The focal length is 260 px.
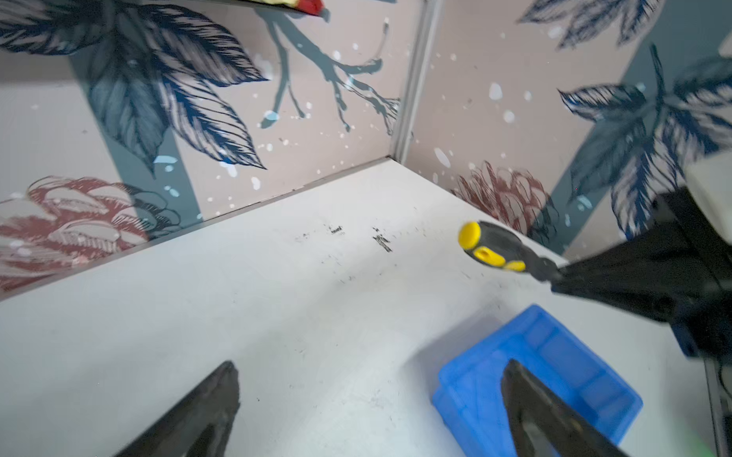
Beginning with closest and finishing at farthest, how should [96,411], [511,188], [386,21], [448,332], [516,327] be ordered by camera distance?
1. [96,411]
2. [516,327]
3. [448,332]
4. [386,21]
5. [511,188]

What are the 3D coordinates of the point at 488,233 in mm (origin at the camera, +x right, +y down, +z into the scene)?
(75, 2, 162)

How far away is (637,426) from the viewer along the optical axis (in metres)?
0.331

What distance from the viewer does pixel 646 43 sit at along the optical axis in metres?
0.415

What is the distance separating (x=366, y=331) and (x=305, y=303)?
97mm

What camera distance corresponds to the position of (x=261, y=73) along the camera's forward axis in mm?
466

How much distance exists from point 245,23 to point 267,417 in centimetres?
51.3

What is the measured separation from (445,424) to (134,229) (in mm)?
529

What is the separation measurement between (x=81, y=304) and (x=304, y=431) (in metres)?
0.323

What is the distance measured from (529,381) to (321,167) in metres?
0.637

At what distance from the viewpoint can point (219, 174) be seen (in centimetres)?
49.7

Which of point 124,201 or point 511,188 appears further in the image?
point 511,188

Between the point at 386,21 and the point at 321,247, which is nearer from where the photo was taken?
the point at 321,247

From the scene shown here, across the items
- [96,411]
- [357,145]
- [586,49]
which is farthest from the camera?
[357,145]

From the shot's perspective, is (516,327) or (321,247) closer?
(516,327)

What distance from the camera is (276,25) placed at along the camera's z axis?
1.458 ft

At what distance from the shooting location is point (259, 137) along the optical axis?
1.710 ft

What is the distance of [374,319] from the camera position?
1.269 feet

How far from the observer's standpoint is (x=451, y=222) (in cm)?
59.6

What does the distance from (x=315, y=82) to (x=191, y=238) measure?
1.213 feet

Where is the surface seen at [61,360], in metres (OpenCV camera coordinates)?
(-0.332, 0.134, 0.294)

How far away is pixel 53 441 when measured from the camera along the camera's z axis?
0.247 meters

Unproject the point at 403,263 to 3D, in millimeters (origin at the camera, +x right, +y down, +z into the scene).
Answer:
(68, 58, 480)
